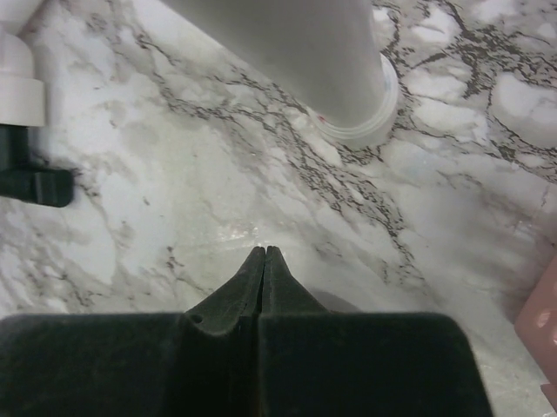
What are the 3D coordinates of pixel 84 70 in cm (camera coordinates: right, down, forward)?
(-12.7, -9.1, 21.8)

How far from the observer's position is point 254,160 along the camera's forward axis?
0.187m

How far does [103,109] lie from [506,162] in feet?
0.748

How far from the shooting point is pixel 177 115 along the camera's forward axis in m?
0.199

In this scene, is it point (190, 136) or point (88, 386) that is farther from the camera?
point (190, 136)

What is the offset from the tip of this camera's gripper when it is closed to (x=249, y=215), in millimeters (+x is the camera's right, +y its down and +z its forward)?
(-12, -17, 42)

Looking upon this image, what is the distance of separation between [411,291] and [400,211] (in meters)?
0.040

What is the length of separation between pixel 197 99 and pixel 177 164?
0.130 ft

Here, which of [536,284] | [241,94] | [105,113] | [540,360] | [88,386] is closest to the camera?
[88,386]

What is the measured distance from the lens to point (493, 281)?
0.513 feet

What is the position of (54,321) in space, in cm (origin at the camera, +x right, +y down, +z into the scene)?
(-2.3, 1.1, 3.4)

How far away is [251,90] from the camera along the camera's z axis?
0.184 metres

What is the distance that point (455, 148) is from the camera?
0.157 metres

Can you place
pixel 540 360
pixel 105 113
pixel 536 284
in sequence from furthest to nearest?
pixel 105 113, pixel 536 284, pixel 540 360

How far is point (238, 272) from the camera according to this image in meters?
0.112

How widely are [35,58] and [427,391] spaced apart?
0.292 meters

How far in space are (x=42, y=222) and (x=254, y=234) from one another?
0.163 m

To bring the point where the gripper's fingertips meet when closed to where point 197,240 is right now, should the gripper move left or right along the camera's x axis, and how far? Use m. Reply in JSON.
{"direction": "left", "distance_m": 0.044}

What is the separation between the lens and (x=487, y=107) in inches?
5.95

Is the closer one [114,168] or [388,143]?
[388,143]

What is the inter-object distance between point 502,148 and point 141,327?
0.167 m

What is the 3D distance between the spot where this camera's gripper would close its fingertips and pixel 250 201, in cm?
4.9

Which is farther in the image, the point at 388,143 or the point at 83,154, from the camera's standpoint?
the point at 83,154

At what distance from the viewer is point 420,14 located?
0.156 metres

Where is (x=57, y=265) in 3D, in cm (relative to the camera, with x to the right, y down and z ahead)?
(-15.9, 3.9, 24.0)

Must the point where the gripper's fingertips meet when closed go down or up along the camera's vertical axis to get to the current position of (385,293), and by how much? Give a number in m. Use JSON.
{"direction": "down", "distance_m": 0.022}

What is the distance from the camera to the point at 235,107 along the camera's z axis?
0.617 feet
